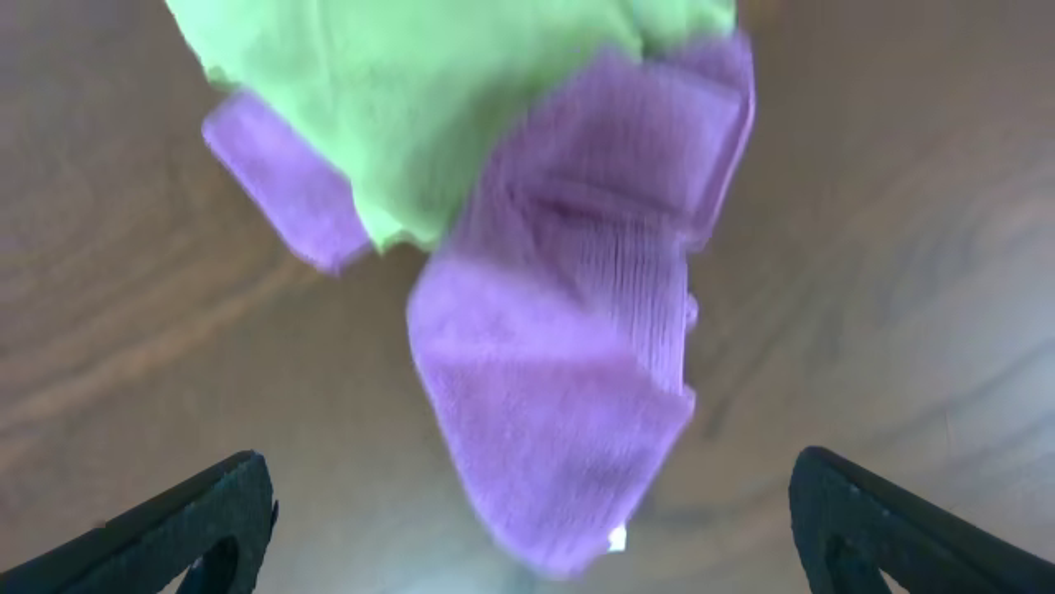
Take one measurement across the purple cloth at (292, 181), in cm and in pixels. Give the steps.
Real span ≈ 10.4 cm
Opposite edges: (228, 100), (354, 259)
Span in the image = √((354 − 228)² + (259 − 100)²) = 203 px
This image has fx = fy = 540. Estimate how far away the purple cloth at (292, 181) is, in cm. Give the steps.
Depth = focal length × real span ÷ span in the image = 540 × 10.4 ÷ 203 = 27.7 cm
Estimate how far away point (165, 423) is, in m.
0.280
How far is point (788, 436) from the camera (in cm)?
27.0
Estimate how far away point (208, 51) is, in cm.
26.6
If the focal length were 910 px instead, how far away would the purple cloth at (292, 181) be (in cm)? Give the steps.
Depth = focal length × real span ÷ span in the image = 910 × 10.4 ÷ 203 = 46.6 cm
